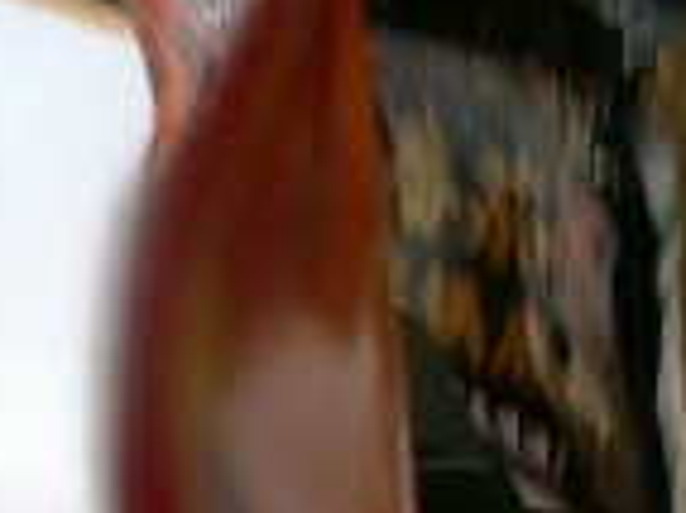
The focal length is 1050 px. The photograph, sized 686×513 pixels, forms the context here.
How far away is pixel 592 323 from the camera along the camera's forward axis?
17.6 centimetres

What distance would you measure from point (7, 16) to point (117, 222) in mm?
236

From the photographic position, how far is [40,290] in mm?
432

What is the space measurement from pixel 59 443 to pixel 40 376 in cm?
3.7

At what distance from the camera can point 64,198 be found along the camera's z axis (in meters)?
0.483

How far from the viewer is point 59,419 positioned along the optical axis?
0.374m

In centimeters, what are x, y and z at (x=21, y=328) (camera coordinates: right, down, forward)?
(-13.1, 2.9, 41.2)

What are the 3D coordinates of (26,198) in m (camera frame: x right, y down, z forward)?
(-0.150, -0.027, 0.482)

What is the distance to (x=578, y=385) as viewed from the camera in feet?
0.598

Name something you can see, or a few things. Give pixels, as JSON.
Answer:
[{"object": "red-orange bag", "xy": [256, 429]}]

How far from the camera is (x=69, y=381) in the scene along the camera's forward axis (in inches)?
15.37

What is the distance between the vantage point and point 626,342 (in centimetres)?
17.3

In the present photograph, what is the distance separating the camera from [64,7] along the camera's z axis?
642mm
